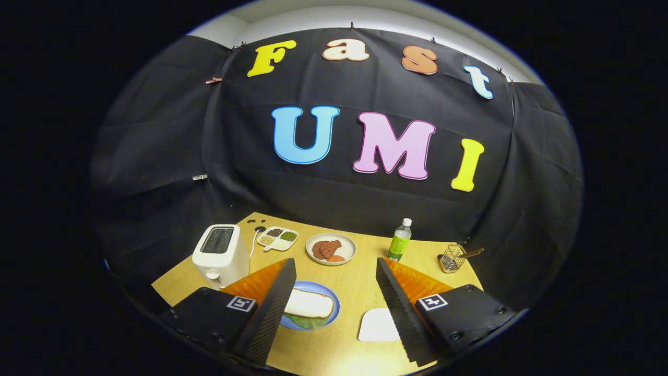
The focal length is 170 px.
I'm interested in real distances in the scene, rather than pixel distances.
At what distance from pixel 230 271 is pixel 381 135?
2.556 feet

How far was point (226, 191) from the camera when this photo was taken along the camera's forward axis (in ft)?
3.02

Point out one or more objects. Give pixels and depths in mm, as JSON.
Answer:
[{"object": "round blue plate", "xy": [330, 293], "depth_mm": 421}, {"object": "pale bread slice", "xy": [309, 304], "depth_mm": 361}]

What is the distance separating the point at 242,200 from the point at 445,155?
3.771 feet

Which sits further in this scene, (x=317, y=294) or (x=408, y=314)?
(x=317, y=294)

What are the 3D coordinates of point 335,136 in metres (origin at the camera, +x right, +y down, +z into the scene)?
(-0.015, -0.300, 0.723)

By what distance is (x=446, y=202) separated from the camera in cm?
73.4

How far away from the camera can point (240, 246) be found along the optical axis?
44.0 centimetres

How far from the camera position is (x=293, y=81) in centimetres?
65.2

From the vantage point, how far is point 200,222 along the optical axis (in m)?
0.84

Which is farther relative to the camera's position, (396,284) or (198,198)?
(198,198)

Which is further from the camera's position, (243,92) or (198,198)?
(198,198)

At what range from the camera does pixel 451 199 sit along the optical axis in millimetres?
725

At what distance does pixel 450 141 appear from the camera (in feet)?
2.09

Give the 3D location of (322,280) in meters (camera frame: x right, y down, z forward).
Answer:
(-0.054, 0.324, 0.497)

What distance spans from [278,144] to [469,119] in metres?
0.97

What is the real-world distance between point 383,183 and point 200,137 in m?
1.13

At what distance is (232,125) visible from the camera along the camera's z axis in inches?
30.85
